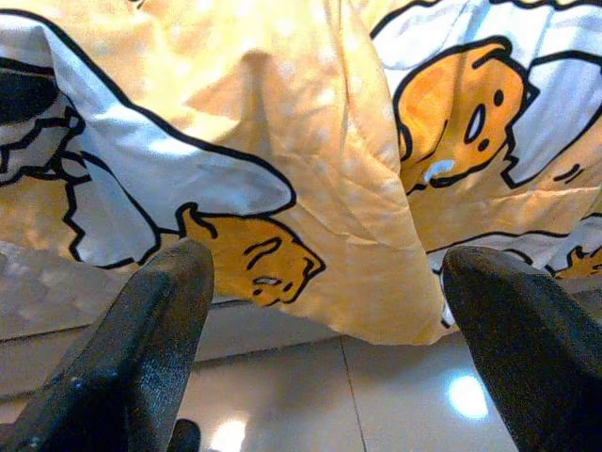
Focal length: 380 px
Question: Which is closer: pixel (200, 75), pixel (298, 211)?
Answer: Pixel (200, 75)

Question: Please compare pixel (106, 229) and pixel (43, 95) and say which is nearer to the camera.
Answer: Pixel (43, 95)

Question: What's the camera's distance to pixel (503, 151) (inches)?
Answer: 12.2 inches

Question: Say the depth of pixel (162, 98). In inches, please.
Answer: 9.9 inches

